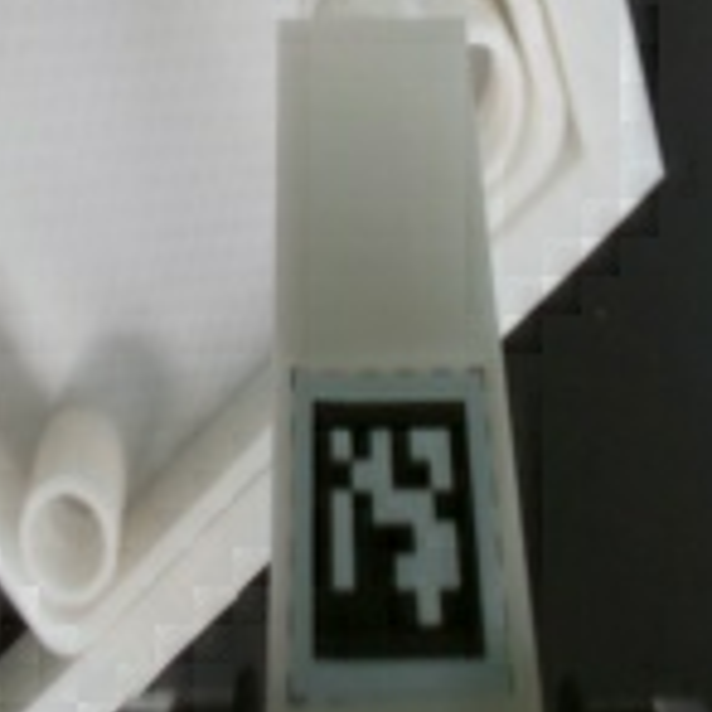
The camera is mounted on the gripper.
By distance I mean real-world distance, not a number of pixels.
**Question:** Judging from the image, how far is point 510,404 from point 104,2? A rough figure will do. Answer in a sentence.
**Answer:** Measured in 3D, the distance from point 510,404 to point 104,2 is 18 centimetres.

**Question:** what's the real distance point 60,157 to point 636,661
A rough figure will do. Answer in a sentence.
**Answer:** Between point 60,157 and point 636,661, the distance is 28 centimetres.

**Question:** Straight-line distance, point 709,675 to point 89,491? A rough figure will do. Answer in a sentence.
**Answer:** Point 89,491 lies at a distance from point 709,675 of about 29 centimetres.

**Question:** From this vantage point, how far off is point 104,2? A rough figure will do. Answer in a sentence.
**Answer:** Relative to the camera, point 104,2 sits at a depth of 24 centimetres.

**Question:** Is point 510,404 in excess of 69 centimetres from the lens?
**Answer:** nope

